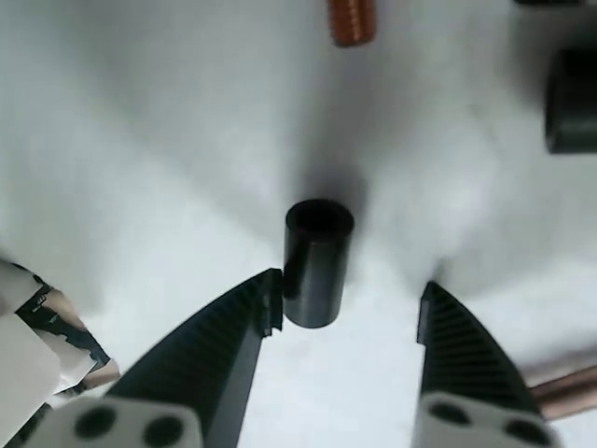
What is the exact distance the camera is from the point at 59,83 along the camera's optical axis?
0.129 m

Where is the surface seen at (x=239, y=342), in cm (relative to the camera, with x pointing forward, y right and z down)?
(10.0, -1.6, 2.8)

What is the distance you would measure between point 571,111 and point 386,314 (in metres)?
0.079

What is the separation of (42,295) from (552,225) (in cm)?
22.1

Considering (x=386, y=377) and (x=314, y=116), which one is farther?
(x=386, y=377)

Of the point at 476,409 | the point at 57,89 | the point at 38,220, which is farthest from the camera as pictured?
the point at 38,220

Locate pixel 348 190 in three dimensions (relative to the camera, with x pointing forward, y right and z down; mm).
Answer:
(112, 11, -9)

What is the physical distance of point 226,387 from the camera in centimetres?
8.7

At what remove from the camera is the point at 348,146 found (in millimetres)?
104

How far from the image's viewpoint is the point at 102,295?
196mm

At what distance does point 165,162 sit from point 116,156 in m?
0.020

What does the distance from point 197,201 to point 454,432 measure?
9.8cm

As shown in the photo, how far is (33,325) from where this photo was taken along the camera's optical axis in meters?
0.209

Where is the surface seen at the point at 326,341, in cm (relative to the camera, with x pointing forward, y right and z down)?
(15.4, 0.8, 4.3)

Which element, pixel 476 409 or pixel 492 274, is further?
pixel 492 274

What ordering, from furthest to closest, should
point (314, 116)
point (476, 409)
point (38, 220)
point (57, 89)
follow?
point (38, 220) → point (57, 89) → point (314, 116) → point (476, 409)

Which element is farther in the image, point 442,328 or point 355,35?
point 442,328

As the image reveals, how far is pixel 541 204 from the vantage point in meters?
0.094

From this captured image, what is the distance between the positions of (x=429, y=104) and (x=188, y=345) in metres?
0.077

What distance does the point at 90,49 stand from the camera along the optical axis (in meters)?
0.117

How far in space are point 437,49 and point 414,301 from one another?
0.234 ft

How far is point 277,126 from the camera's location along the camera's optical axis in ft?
0.355

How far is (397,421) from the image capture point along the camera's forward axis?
0.537 ft
